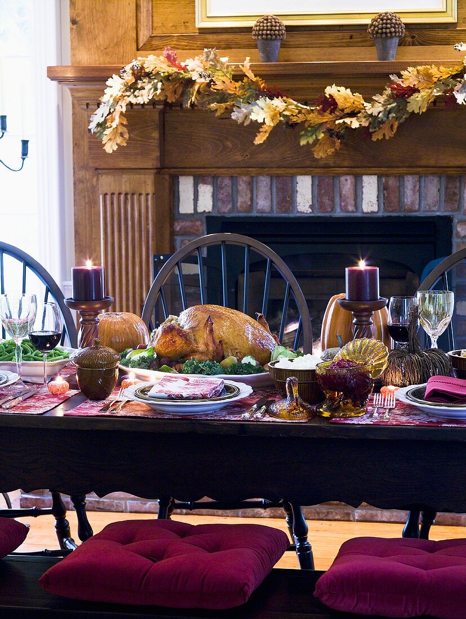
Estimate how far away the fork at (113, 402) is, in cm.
343.9
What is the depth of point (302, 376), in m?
3.415
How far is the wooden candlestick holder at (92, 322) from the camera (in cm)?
381.7
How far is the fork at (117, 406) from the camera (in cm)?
341.2
